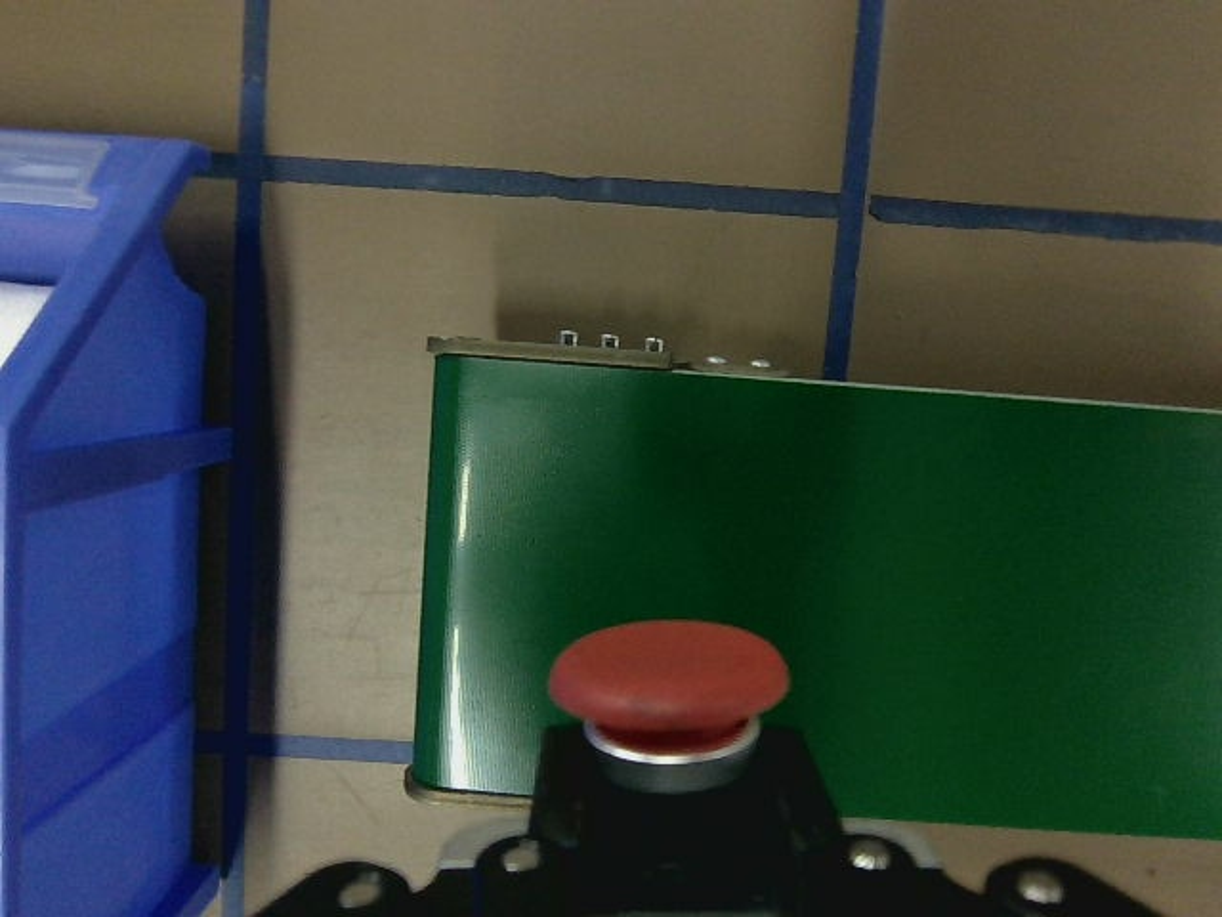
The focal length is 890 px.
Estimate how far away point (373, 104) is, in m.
0.347
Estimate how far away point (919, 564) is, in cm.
30.0
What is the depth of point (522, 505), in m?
0.297
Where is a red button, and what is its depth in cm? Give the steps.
Position in the image: (676, 686)
Edges: (550, 685), (787, 685)
Span in the image = 787 - 550 = 237 px
Actual span ≈ 3.9 cm
Distance = focal length × actual span / span in the image = 890 × 3.9 / 237 = 14.6 cm
